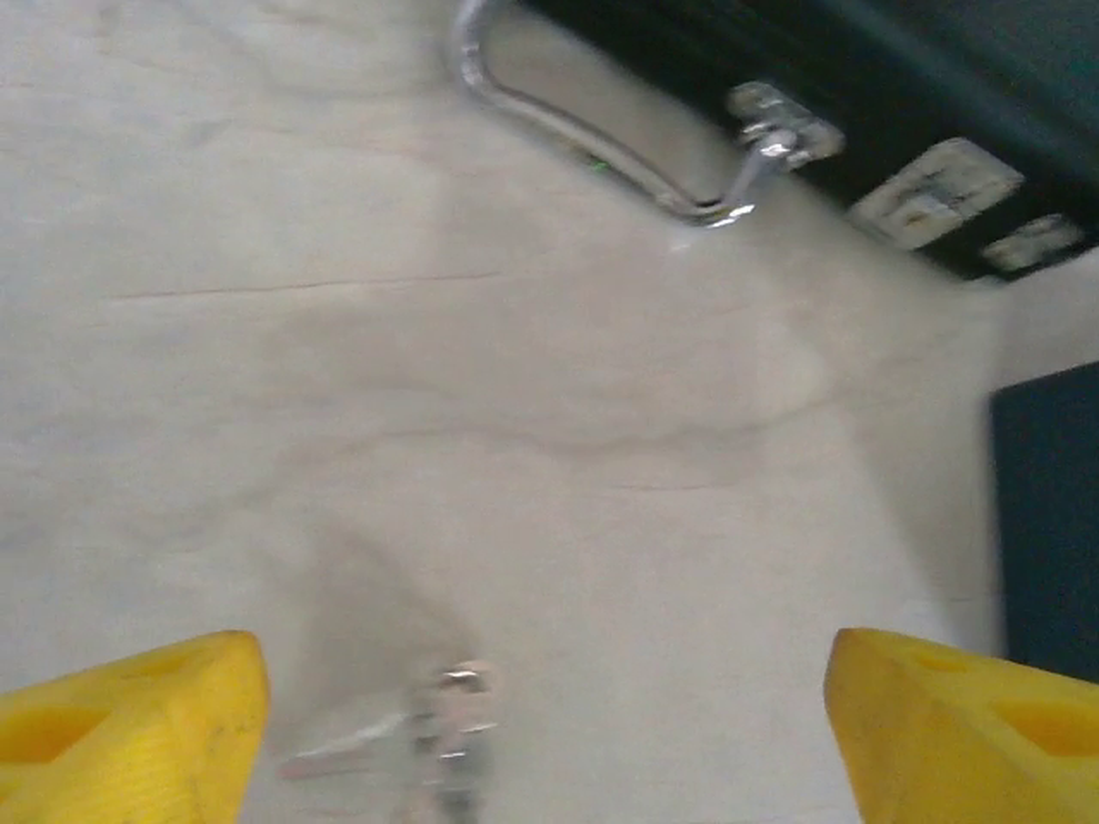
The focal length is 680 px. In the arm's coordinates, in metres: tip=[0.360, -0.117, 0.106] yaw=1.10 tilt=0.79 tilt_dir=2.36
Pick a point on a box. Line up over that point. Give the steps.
Box: pixel (1048, 515)
Where the gripper would land: (444, 643)
Gap right in the image ≈ 0.176 m
Gap up in the image ≈ 0.035 m
Image right, in the arm's axes = (cos(yaw), sin(yaw)) = (cos(1.10), sin(1.10)) = (0.454, 0.891)
Image up, in the arm's axes = (-sin(yaw), cos(yaw)) = (-0.891, 0.454)
Move = gap right * image right + gap up * image up = 0.176 * (0.454, 0.891) + 0.035 * (-0.891, 0.454) = (0.049, 0.173) m
Target = tip + move = (0.360, -0.117) + (0.049, 0.173) = (0.409, 0.056) m
Length of the move = sqrt(0.049^2 + 0.173^2) = 0.180 m
Lined up already (within 0.02 m)? 0.180 >= 0.02, so no
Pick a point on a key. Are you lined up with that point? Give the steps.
Key: pixel (438, 739)
Where the gripper would land: (444, 643)
Gap right in the image ≈ -0.001 m
Gap up in the image ≈ -0.022 m
Image right, in the arm's axes = (cos(yaw), sin(yaw)) = (cos(1.10), sin(1.10)) = (0.454, 0.891)
Image up, in the arm's axes = (-sin(yaw), cos(yaw)) = (-0.891, 0.454)
Move = gap right * image right + gap up * image up = -0.001 * (0.454, 0.891) + (-0.022) * (-0.891, 0.454) = (0.019, -0.011) m
Target = tip + move = (0.360, -0.117) + (0.019, -0.011) = (0.379, -0.128) m
Length of the move = sqrt(0.019^2 + (-0.011)^2) = 0.022 m
Lined up (within 0.02 m)? 0.022 >= 0.02, so no
